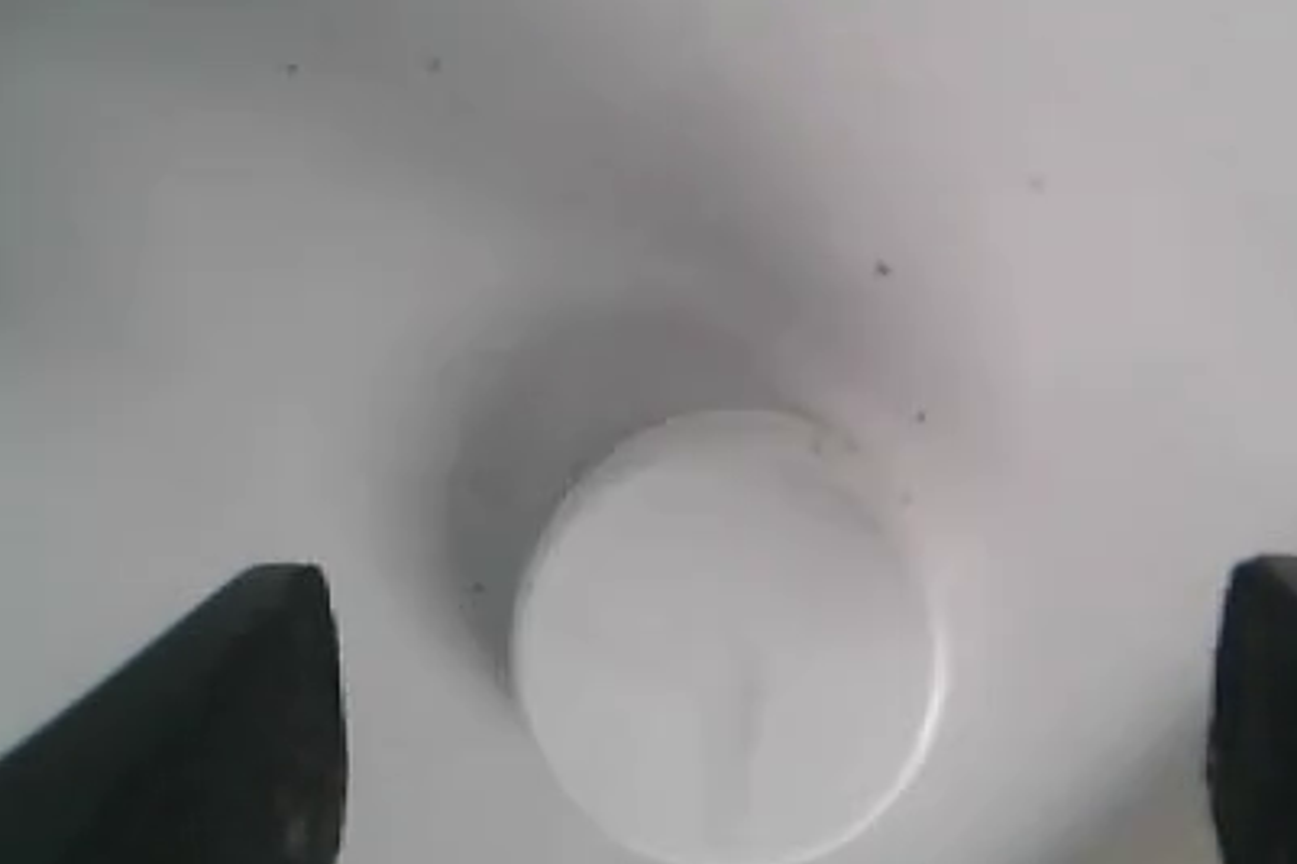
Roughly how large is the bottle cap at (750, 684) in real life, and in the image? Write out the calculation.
Physical size ≈ 4.4 cm
Edges: (605, 459), (851, 839)
Apparent size = √((851 - 605)² + (839 - 459)²) = 453 px
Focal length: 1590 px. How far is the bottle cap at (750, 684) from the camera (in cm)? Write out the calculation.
Distance from the camera = focal length · physical size / apparent size = 1590 · 4.4 / 453 = 15.4 cm
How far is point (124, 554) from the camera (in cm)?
15.9
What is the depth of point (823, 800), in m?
0.15
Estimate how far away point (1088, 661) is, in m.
0.15
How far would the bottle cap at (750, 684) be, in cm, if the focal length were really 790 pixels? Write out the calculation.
Distance from the camera = focal length · physical size / apparent size = 790 · 4.4 / 453 = 7.7 cm
